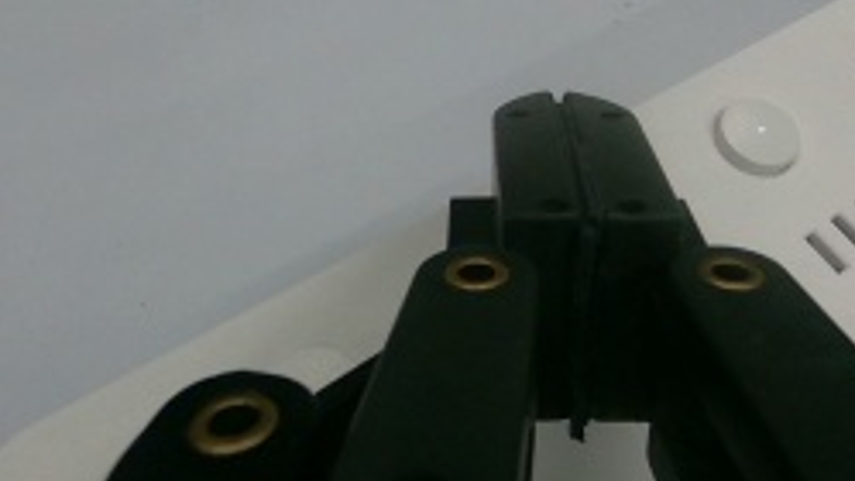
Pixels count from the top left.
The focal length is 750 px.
In this image, the depth of the round white button at (757, 132) is roughly 13 cm.
